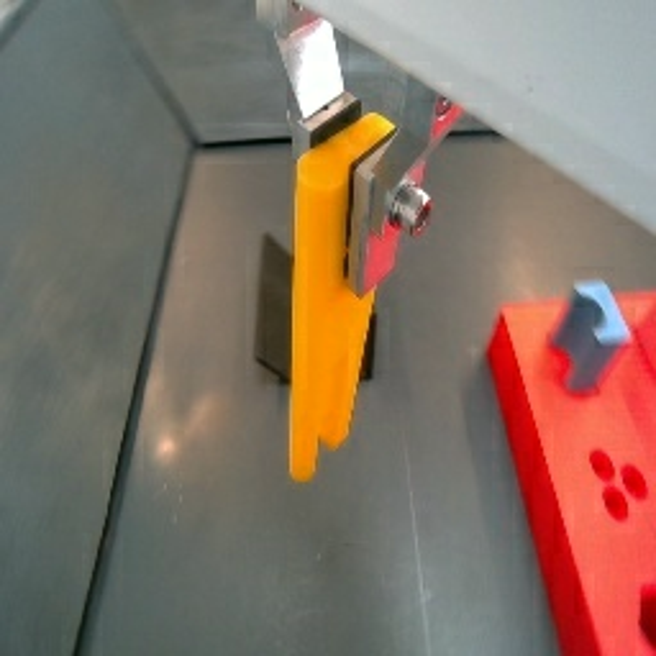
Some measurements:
How far does the surface at (380, 606) lie from the point of view of this shot? About 11.5 inches.
Checking: how far is the surface at (367, 465) from the surface at (157, 114)? About 17.2 inches.
how about the surface at (411, 242), is it farther than 40 inches from the camera No.
